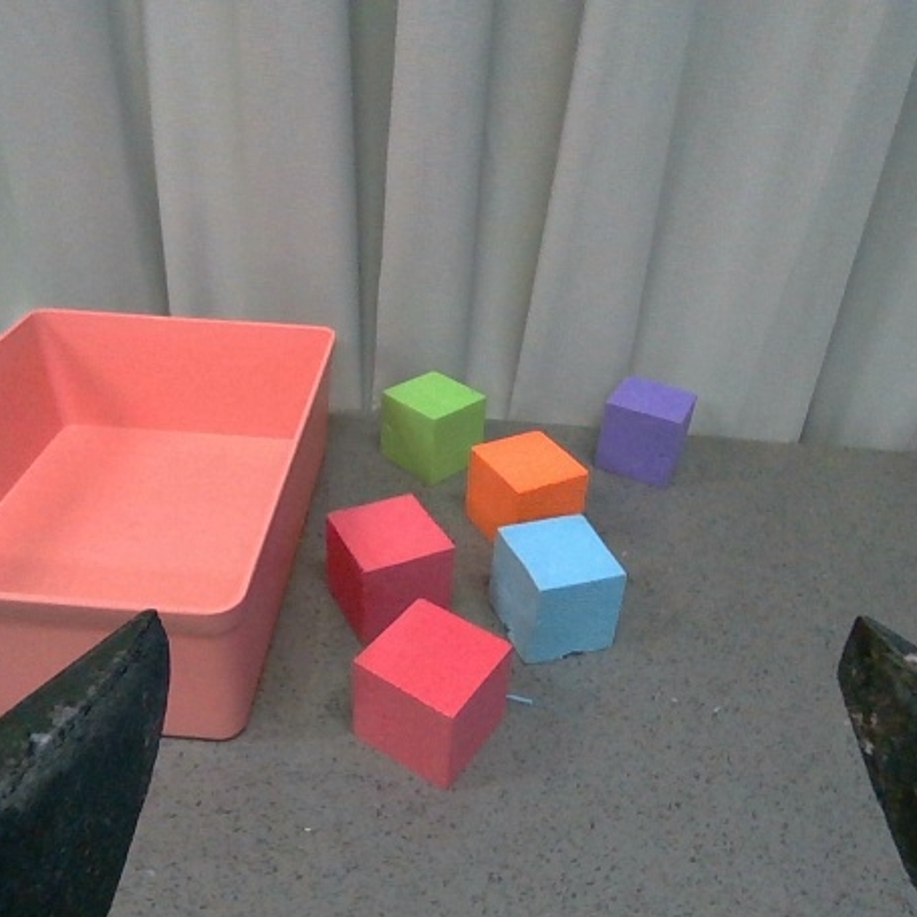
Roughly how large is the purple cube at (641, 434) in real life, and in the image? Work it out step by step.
True size ≈ 7.9 cm
Opposite edges: (630, 477), (656, 383)
Apparent size = √((656 - 630)² + (477 - 383)²) = 98 px
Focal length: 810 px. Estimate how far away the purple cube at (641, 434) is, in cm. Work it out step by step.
Distance = focal length × true size / apparent size = 810 × 7.9 / 98 = 65.3 cm
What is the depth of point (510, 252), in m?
0.664
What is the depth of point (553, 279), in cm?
64.6
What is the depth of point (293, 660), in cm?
47.3
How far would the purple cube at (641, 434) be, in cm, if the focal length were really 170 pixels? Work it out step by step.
Distance = focal length × true size / apparent size = 170 × 7.9 / 98 = 13.7 cm
